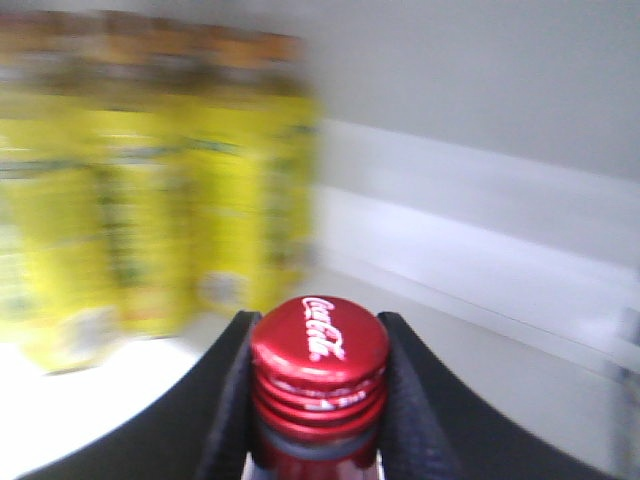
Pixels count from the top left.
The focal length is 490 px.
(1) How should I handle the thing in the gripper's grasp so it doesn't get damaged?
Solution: Hold it upright with a firm but gentle grip, and avoid squeezing it too hard.
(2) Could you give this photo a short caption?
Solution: Gripper holding a red-capped bottle
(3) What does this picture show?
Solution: A dark gripper holds an item with a red Coca-Cola cap in the foreground, with blurry yellow containers with brownish tops lined up against a pale background.
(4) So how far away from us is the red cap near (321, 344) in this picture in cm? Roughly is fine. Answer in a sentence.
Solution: The red cap near (321, 344) appears at a camera distance of 8 cm.
